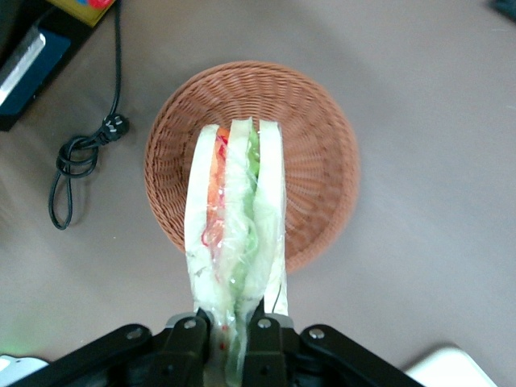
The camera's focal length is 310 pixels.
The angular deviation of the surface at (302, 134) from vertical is 88°.
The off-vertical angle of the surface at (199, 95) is 32°.
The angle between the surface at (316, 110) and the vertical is 31°.
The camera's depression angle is 79°.
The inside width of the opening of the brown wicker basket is 0.27 meters.
